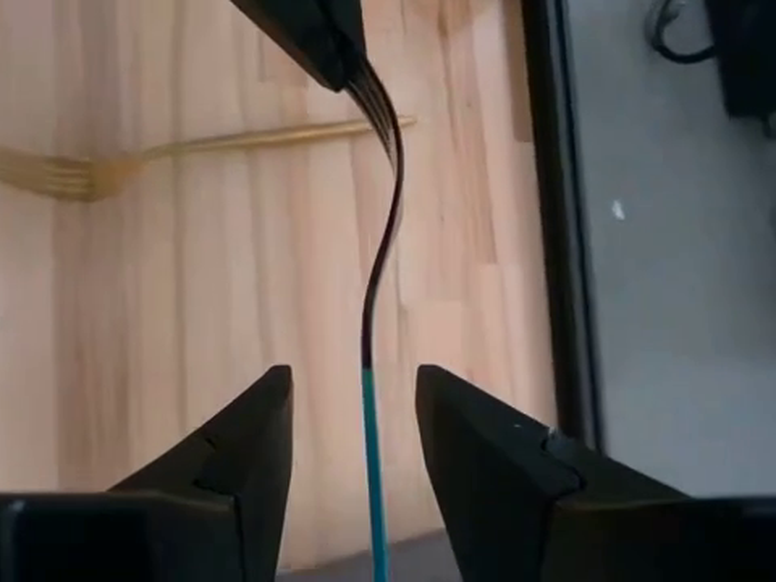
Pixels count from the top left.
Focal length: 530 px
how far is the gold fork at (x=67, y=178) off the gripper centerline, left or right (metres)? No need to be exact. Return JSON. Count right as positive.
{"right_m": -0.11}
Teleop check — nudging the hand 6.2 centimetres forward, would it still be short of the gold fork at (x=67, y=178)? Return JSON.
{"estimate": true}
